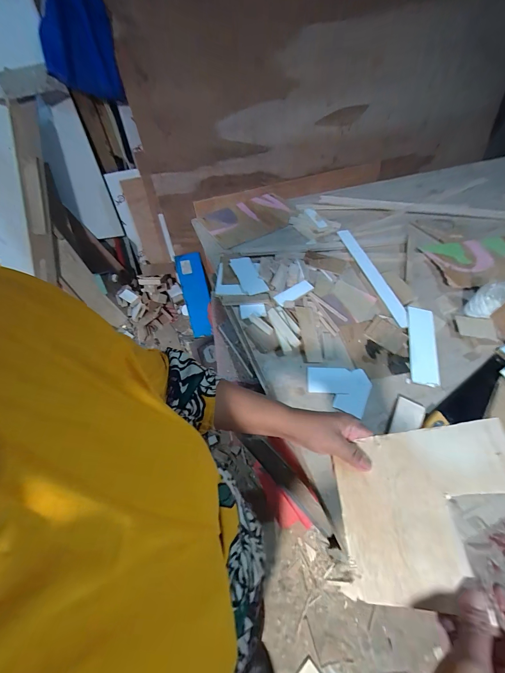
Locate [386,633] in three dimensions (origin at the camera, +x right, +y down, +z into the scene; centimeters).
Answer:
(42.7, 94.7, 88.2)

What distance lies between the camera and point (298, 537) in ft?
3.438

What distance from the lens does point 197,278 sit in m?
1.480

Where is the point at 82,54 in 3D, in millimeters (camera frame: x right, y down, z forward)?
(-564, -935, 919)

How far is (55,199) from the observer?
4.069 feet

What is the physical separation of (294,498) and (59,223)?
1490 millimetres

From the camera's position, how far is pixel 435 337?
72.0 cm

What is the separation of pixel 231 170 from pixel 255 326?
3.169ft

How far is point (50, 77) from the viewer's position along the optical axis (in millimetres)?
949

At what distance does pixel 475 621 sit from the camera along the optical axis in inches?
9.58

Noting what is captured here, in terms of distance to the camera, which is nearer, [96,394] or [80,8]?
[96,394]

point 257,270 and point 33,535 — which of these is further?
point 257,270

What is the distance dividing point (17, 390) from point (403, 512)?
1.268ft

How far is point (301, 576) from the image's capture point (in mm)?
988

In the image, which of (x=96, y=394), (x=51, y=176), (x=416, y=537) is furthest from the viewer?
(x=51, y=176)

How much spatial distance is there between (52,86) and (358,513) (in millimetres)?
1516

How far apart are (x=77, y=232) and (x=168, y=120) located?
2.285 feet

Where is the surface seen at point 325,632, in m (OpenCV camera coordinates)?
(0.235, 0.959, 0.896)

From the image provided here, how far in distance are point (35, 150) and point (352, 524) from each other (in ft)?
5.067

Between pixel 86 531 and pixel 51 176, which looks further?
pixel 51 176

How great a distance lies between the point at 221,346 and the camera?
0.828 m

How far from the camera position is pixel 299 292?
799 mm

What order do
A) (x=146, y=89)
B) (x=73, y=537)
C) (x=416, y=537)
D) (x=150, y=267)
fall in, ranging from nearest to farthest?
(x=73, y=537) → (x=416, y=537) → (x=146, y=89) → (x=150, y=267)
